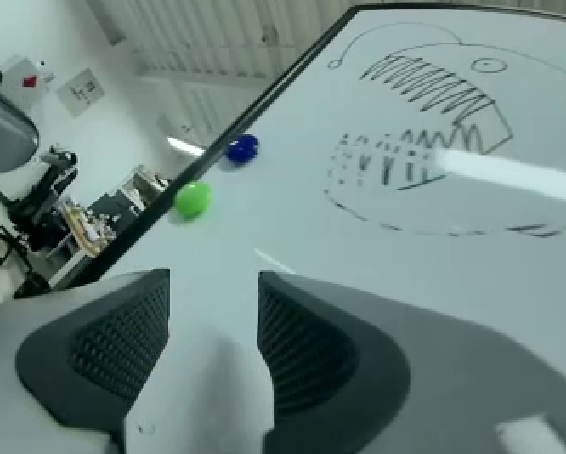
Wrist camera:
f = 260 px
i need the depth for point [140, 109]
Maybe 294.2 cm.
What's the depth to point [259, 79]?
About 210.4 cm from the camera.
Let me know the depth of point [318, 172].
It's about 17.6 cm away.
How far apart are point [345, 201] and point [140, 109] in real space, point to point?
Looks like 377.1 cm.
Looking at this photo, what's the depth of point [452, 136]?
Roughly 16.3 cm from the viewpoint.
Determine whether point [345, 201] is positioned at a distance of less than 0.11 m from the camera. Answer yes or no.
No.
